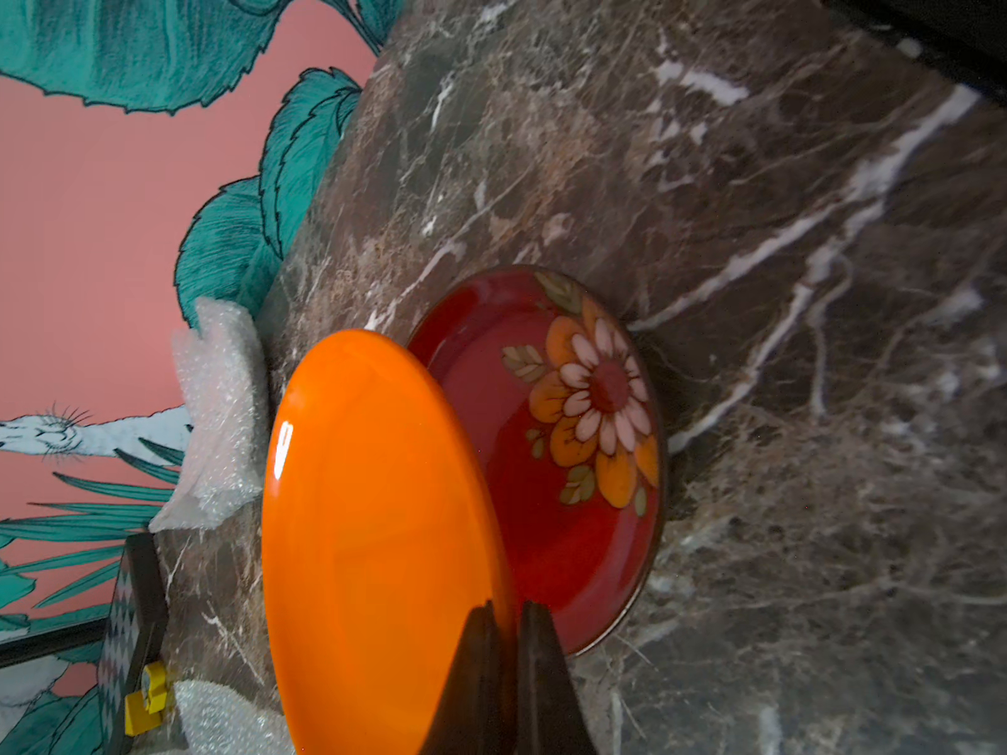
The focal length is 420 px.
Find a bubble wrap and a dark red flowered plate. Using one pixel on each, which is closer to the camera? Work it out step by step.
Bubble wrap: pixel (219, 355), depth ~ 36.5 cm
Dark red flowered plate: pixel (534, 363), depth ~ 18.7 cm
Depths: 18.7 < 36.5
Closer: dark red flowered plate
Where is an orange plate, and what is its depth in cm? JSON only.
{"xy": [383, 548], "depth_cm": 15.4}
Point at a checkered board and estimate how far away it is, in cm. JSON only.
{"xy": [140, 606], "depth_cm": 53.8}
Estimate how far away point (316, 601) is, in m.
0.171
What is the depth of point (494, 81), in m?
0.225
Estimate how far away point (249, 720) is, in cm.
37.3
